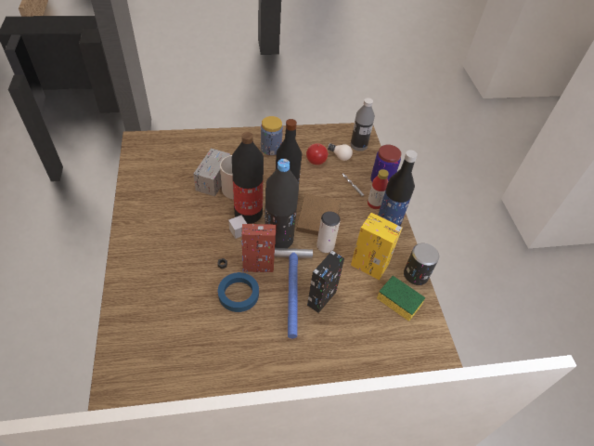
Going straight from the jar at (386, 161) to the sponge at (400, 297) covers 0.5 m.
The photo places the jar at (386, 161) at a depth of 1.5 m.
distance from the spot at pixel (266, 153) to the box at (315, 212) is roughly 0.3 m
From where the picture was taken, the spot at pixel (493, 286) is about 2.2 m away.
The z-distance from the camera to the box at (315, 212) is 1.5 m.
Comparing the spot at pixel (147, 394) and the spot at pixel (266, 153), the smaller distance from the camera belongs to the spot at pixel (147, 394).
Along the camera's viewing axis, the bottle at (282, 203) is 1.3 m out.
Seen from the camera, the spot at pixel (269, 214) lies at a depth of 1.3 m.
